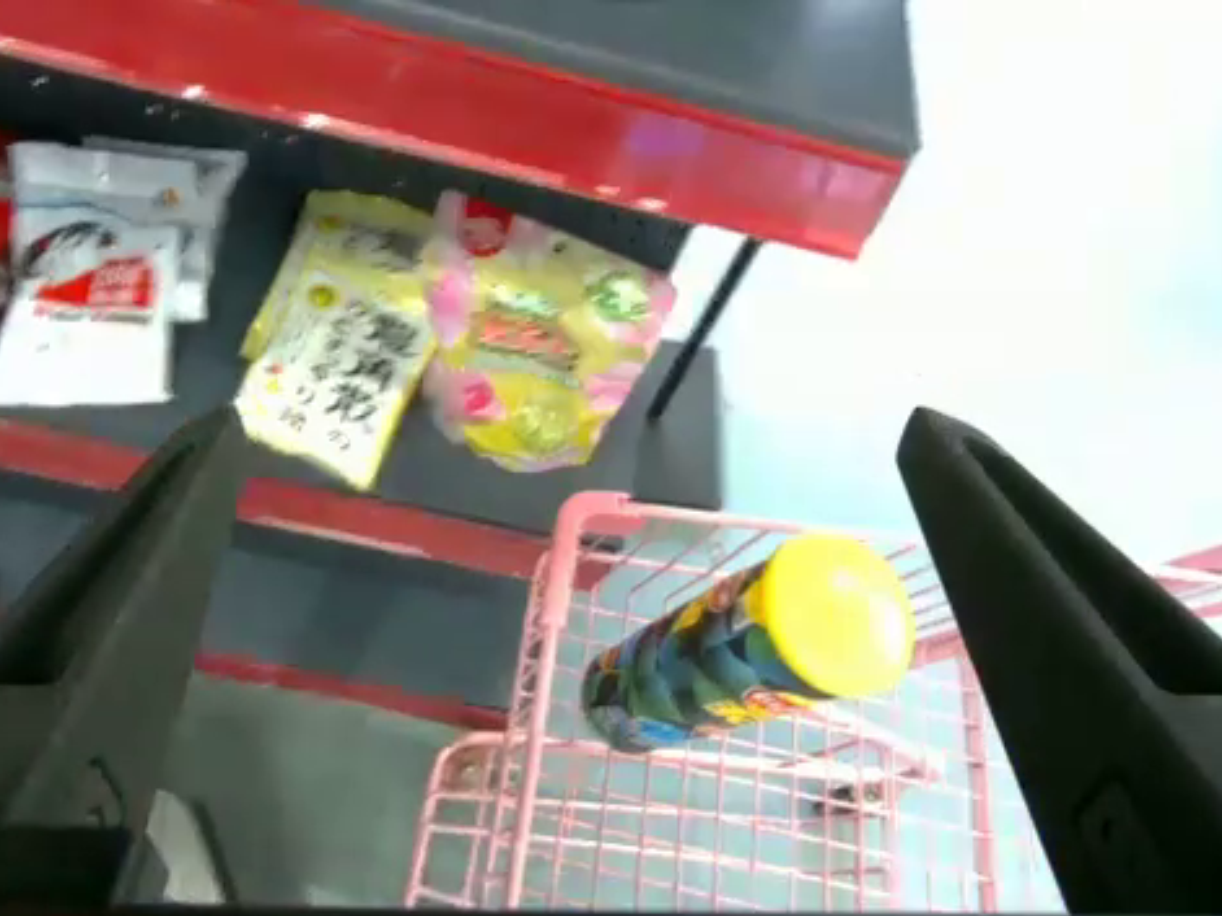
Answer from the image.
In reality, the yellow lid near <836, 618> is 68 mm wide.
